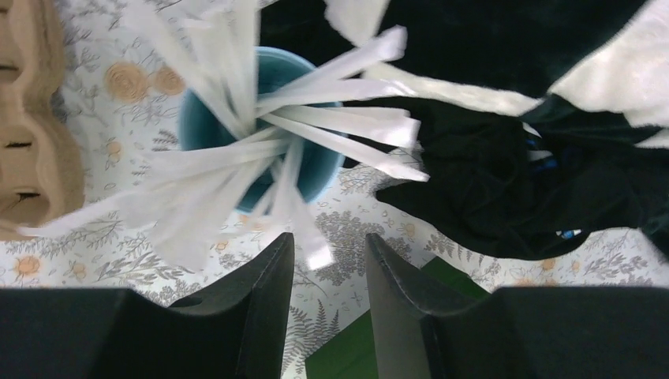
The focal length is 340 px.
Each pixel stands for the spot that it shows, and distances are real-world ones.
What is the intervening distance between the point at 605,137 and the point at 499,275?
20.9 cm

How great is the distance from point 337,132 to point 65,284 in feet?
1.107

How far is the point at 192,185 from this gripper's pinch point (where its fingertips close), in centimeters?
8.1

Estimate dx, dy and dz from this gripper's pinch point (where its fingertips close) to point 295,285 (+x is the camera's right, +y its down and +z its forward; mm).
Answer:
(-45, 88, 245)

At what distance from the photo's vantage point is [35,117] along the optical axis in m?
0.263

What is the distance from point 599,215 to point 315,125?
0.289 metres

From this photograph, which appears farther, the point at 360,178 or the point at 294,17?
the point at 360,178

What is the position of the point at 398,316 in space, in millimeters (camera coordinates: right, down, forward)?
(14, 27, 74)

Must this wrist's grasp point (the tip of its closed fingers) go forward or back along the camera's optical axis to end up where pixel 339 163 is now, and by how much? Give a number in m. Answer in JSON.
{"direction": "forward", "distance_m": 0.074}

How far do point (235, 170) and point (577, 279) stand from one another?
498 mm

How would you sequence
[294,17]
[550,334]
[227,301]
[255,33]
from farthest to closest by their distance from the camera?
1. [294,17]
2. [255,33]
3. [227,301]
4. [550,334]

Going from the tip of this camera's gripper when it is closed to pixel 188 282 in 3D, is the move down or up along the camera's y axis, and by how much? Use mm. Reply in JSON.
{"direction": "down", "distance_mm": 79}

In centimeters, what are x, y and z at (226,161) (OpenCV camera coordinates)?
(-6.5, -1.9, 20.1)

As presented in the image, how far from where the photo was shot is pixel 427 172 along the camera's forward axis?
39.5cm

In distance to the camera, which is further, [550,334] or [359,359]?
[359,359]

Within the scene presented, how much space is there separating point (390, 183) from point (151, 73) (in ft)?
0.899

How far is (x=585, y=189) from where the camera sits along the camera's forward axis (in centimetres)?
31.5

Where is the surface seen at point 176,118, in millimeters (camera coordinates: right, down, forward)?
(-162, -76, 341)

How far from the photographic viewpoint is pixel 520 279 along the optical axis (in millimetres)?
451

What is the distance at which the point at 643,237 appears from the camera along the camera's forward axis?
47.8cm

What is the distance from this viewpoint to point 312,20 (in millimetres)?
313

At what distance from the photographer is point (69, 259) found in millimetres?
345

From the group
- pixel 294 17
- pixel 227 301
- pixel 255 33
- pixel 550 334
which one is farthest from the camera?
pixel 294 17

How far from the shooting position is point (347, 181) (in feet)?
1.263

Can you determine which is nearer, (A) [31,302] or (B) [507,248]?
(A) [31,302]

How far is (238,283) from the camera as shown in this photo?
3.46 inches

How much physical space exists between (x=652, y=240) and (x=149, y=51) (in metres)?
0.672
